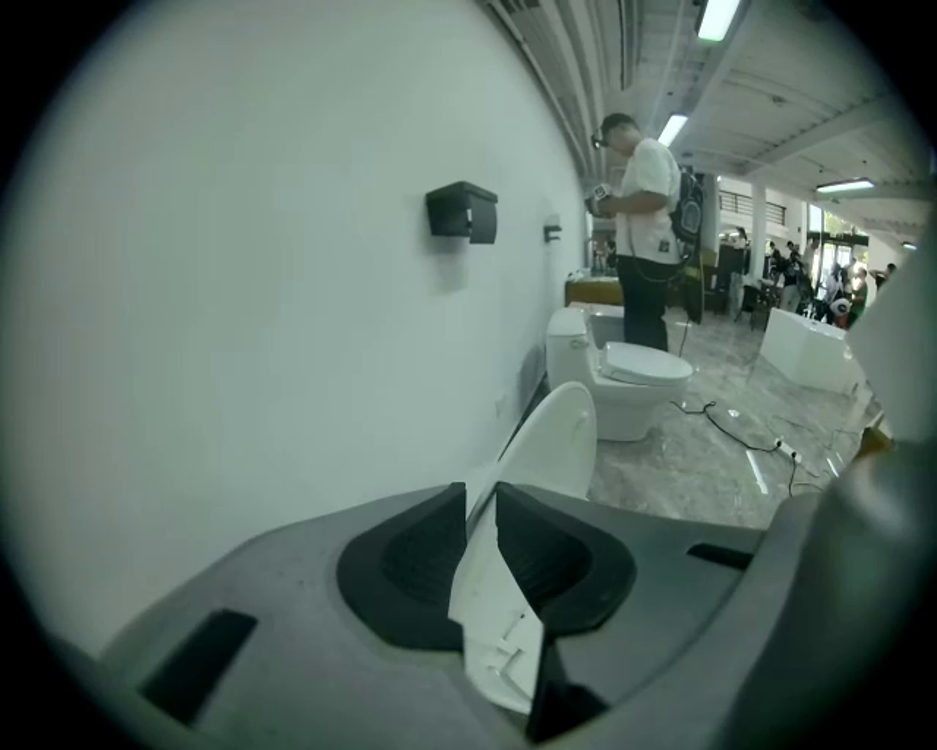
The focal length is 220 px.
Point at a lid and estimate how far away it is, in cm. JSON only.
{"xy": [567, 321], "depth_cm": 92.9}
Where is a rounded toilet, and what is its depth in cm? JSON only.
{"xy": [630, 381], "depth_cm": 85.7}
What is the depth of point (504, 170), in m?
0.712
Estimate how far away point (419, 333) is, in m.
0.476
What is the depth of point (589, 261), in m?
4.357
